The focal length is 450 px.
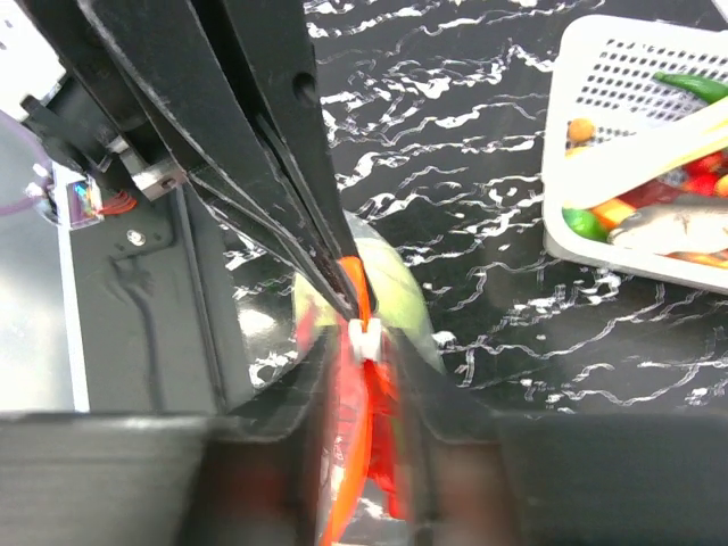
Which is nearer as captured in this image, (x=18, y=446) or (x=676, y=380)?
(x=18, y=446)

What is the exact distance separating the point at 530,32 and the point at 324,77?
0.277 m

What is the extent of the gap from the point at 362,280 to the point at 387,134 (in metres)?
0.406

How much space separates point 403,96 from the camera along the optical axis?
0.544m

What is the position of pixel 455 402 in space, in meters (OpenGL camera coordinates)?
(0.017, -0.024, -0.085)

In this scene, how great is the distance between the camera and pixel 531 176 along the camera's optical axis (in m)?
0.510

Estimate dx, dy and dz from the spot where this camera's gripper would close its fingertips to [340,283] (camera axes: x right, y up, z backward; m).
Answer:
(-0.008, 0.017, -0.005)

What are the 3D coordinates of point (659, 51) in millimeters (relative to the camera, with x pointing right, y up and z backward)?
(300, 234, -455)

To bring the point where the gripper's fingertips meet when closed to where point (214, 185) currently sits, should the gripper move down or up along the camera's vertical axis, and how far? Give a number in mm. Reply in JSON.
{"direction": "up", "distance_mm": 52}

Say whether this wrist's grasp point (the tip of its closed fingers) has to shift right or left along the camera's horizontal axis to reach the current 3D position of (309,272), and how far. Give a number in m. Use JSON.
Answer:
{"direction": "left", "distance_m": 0.019}

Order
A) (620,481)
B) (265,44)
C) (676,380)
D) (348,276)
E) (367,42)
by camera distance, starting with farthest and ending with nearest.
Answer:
1. (367,42)
2. (676,380)
3. (348,276)
4. (265,44)
5. (620,481)

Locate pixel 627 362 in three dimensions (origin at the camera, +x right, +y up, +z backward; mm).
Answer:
(262, -85, -446)

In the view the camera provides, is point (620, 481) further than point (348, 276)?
No

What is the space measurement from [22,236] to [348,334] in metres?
0.505

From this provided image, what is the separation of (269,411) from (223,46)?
0.095m

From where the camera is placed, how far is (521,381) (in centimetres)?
44.0

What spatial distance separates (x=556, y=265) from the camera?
1.567 feet

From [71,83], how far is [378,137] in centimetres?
30.4

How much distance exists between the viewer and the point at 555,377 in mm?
442

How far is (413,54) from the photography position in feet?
1.849

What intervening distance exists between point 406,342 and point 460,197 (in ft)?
1.312

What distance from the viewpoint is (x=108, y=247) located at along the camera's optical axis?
47.6cm

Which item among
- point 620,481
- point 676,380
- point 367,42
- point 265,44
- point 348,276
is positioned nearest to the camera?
point 620,481

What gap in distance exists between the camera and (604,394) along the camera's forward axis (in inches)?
17.18

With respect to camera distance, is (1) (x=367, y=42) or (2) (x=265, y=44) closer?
(2) (x=265, y=44)

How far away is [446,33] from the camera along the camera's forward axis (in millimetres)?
574

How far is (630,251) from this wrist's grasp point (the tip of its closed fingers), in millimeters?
318
